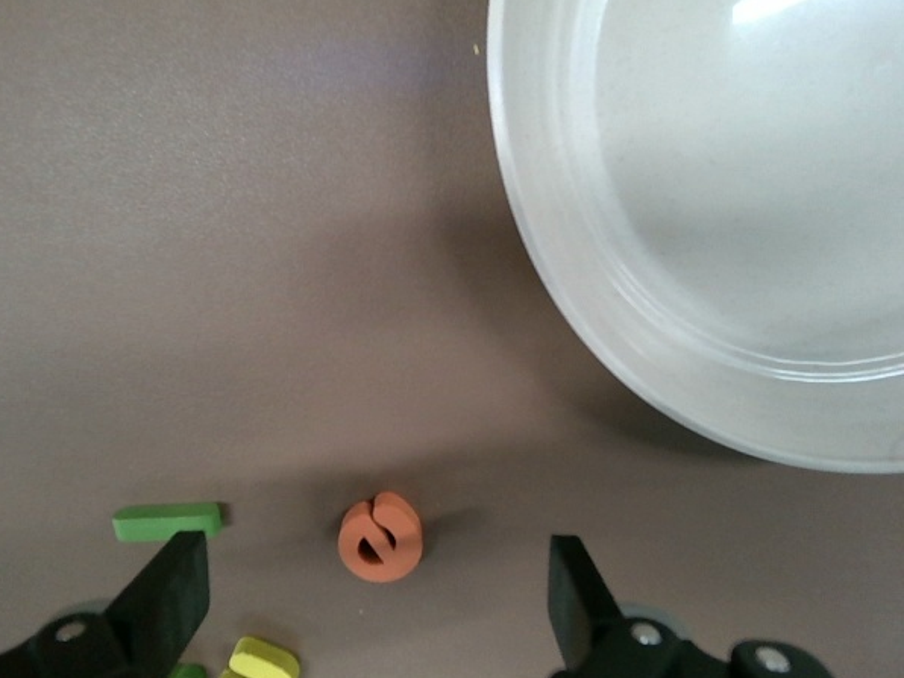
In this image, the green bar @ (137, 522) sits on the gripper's left.
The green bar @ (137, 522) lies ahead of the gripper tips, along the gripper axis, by 0.6 inches.
